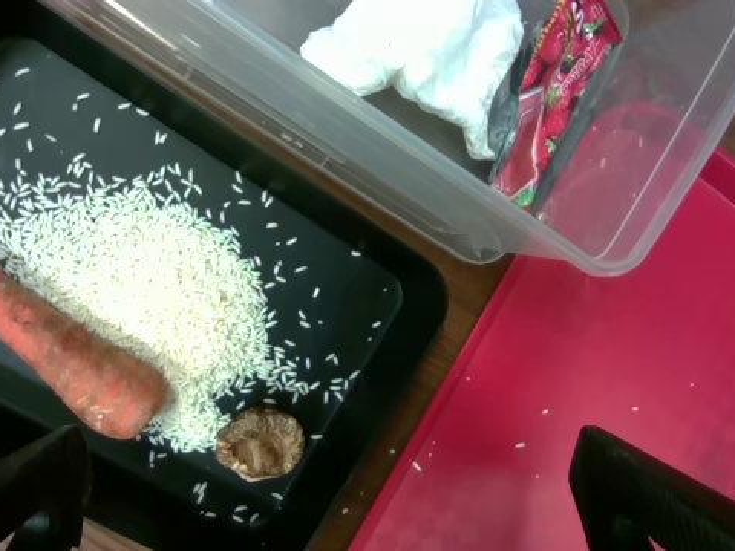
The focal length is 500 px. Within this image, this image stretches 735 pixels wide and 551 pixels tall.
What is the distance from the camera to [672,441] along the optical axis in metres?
0.34

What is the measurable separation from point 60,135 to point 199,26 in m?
0.10

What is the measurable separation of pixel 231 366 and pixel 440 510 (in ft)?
0.50

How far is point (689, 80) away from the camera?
0.24 m

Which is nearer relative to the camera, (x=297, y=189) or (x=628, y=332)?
(x=297, y=189)

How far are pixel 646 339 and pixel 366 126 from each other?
0.25 meters

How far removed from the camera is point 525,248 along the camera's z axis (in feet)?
0.77

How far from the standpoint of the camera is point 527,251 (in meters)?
0.24

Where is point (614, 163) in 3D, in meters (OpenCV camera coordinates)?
(0.124, -0.057, 0.258)

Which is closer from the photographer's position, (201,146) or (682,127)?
(682,127)

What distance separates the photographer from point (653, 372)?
1.096 feet

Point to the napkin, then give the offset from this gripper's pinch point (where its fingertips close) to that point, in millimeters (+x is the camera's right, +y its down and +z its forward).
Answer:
(418, 55), offset (32, -140, 146)

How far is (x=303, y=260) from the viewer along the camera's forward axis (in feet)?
0.90

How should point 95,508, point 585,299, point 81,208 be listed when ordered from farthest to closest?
point 585,299, point 81,208, point 95,508

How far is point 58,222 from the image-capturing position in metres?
0.24

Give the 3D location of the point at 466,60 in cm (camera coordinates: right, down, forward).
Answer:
(5.0, -11.0, 25.7)

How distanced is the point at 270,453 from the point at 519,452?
0.16 meters

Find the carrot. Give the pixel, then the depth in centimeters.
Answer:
(26, 337), 21.6 centimeters

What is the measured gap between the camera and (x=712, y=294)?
1.126 ft
